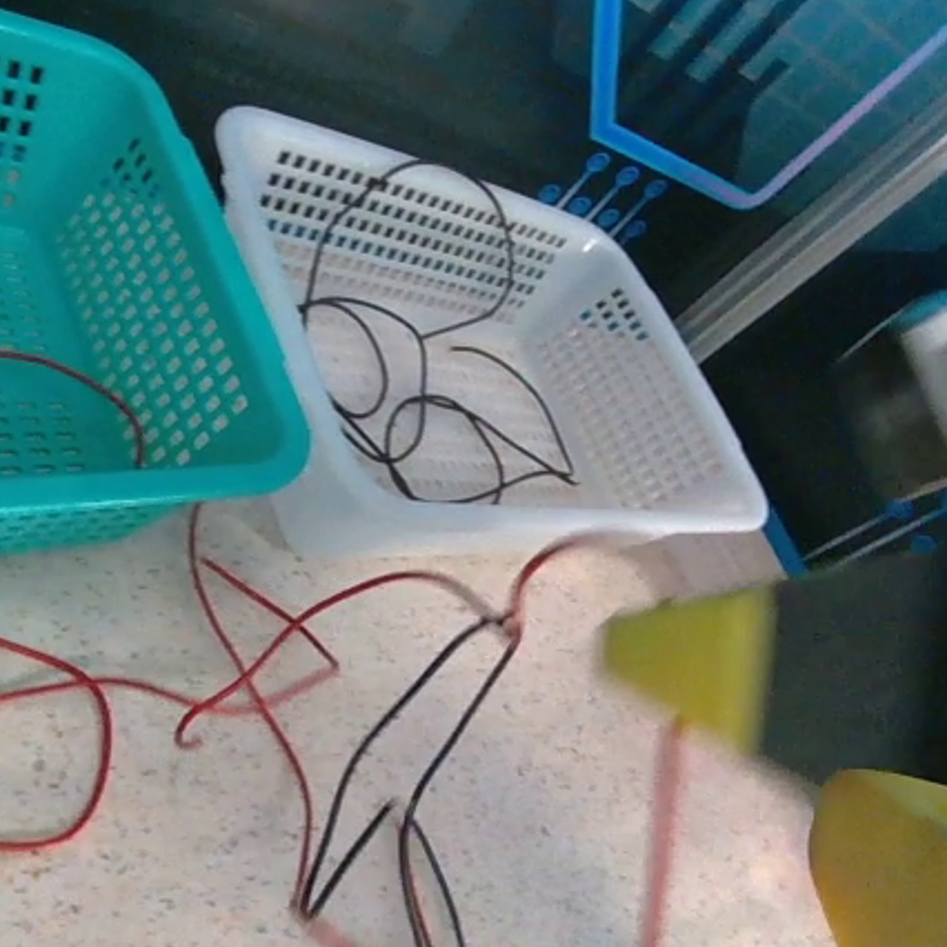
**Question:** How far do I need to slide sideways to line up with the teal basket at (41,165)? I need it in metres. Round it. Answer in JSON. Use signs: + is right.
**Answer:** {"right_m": -0.18}

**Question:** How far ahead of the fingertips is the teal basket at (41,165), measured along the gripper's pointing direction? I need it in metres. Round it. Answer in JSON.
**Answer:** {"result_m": 0.40}

